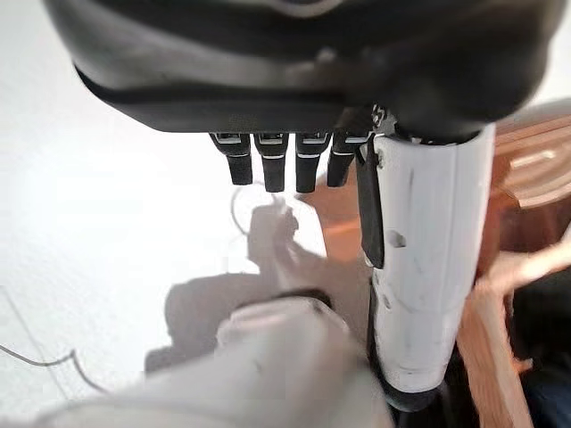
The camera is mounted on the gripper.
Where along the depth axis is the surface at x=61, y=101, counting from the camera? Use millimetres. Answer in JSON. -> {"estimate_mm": 569}
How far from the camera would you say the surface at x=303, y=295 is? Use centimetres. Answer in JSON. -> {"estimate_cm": 53.7}
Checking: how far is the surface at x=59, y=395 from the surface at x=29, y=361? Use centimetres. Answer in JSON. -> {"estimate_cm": 7.4}
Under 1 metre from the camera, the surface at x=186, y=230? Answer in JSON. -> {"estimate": true}
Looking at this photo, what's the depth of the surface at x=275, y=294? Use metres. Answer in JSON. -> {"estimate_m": 0.532}
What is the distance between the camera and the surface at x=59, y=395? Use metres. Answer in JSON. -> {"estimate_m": 0.470}
